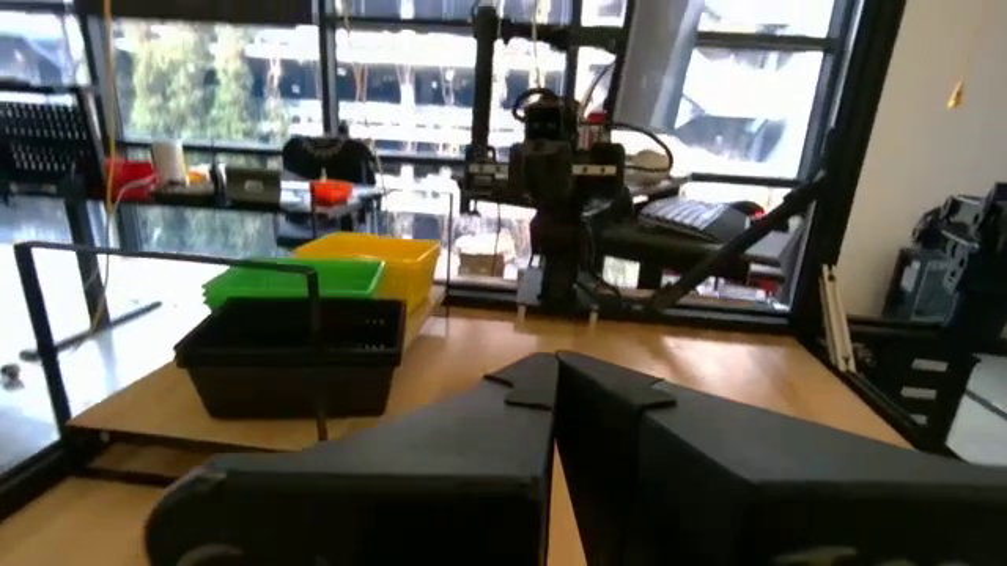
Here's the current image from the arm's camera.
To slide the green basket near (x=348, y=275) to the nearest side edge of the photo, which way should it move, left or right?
left
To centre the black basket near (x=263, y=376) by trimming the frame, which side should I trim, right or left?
right
